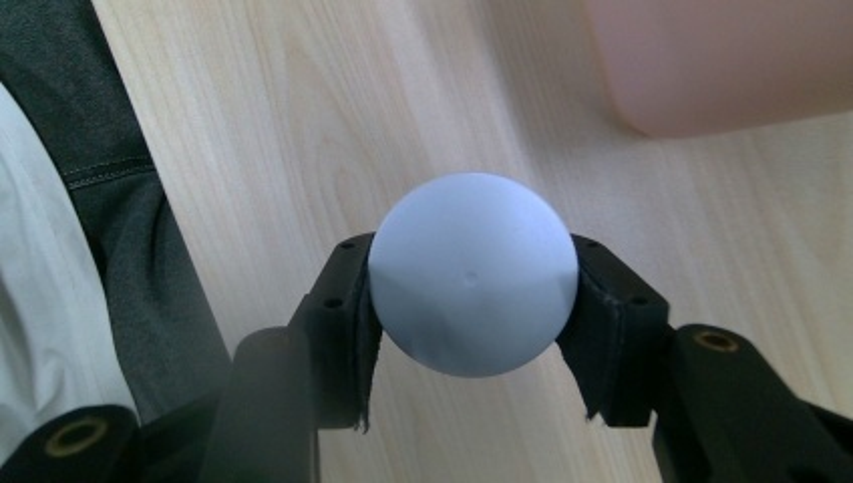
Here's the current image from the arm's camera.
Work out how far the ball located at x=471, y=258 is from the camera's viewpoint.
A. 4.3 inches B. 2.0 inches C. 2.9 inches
C
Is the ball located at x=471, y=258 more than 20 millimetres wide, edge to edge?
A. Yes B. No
A
